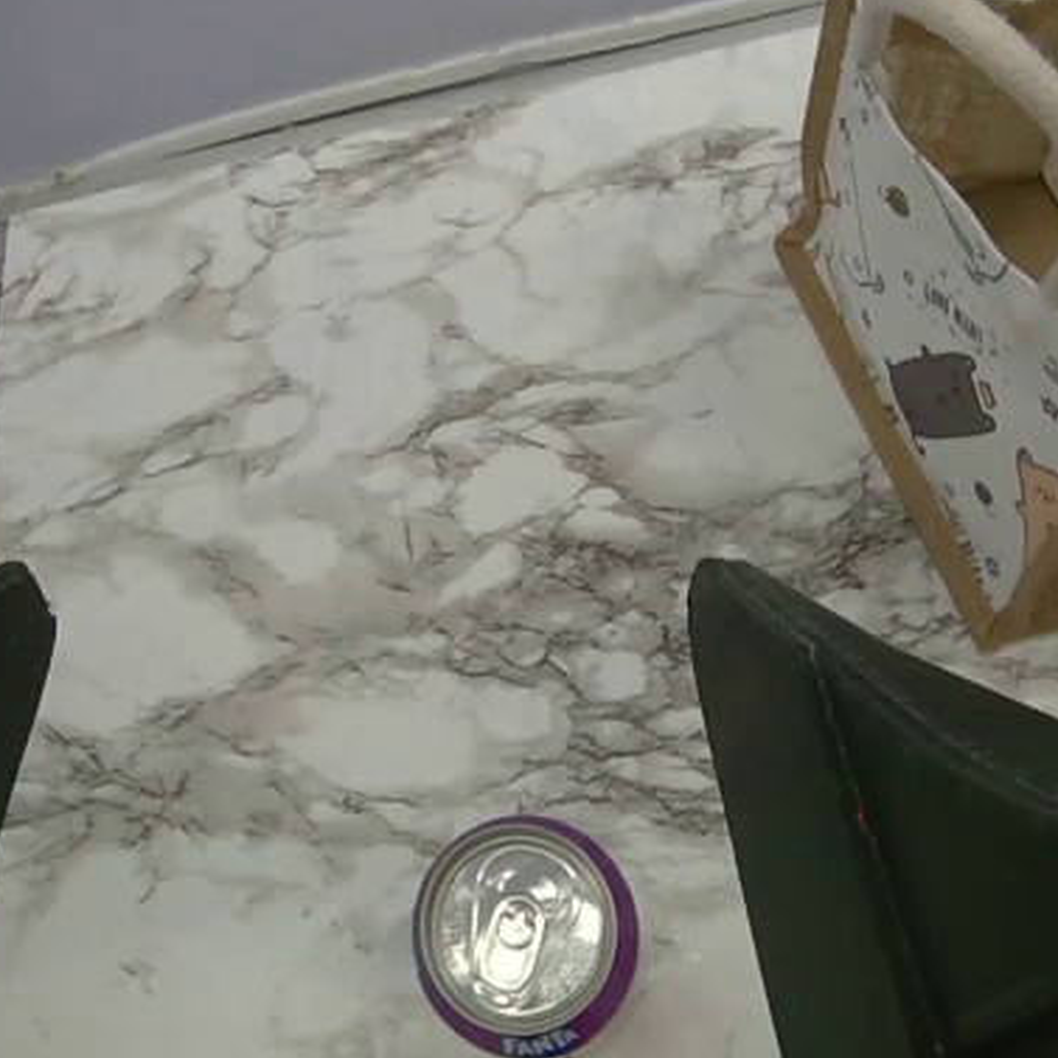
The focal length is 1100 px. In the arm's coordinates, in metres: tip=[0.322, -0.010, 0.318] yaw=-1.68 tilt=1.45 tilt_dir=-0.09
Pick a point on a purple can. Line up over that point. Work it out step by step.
Purple can: at (526, 924)
Spot straight below the gripper: (521, 879)
Error right in the picture ≈ 0.001 m
Error up in the picture ≈ -0.012 m
Picture right, in the arm's axes = (cos(yaw), sin(yaw)) = (cos(-1.68), sin(-1.68)) = (-0.109, -0.994)
Picture up, in the arm's axes = (-sin(yaw), cos(yaw)) = (0.994, -0.109)
Move = error right · picture right + error up · picture up = 0.001 · (-0.109, -0.994) + (-0.012) · (0.994, -0.109) = (-0.012, 0.000) m
Target = tip + move = (0.322, -0.010) + (-0.012, 0.000) = (0.310, -0.010) m
Distance to move = √((-0.012)² + 0.000²) = 0.012 m
Lined up to begin with (within 0.02 m)? 0.012 < 0.02, so yes
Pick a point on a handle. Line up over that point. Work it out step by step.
Handle: at (935, 4)
Spot straight below the gripper: (521, 879)
Error right in the picture ≈ 0.127 m
Error up in the picture ≈ 0.169 m
Picture right, in the arm's axes = (cos(yaw), sin(yaw)) = (cos(-1.68), sin(-1.68)) = (-0.109, -0.994)
Picture up, in the arm's axes = (-sin(yaw), cos(yaw)) = (0.994, -0.109)
Move = error right · picture right + error up · picture up = 0.127 · (-0.109, -0.994) + 0.169 · (0.994, -0.109) = (0.154, -0.145) m
Target = tip + move = (0.322, -0.010) + (0.154, -0.145) = (0.476, -0.155) m
Distance to move = √(0.154² + (-0.145)²) = 0.212 m
Lined up to begin with (within 0.02 m)? 0.212 ≥ 0.02, so no
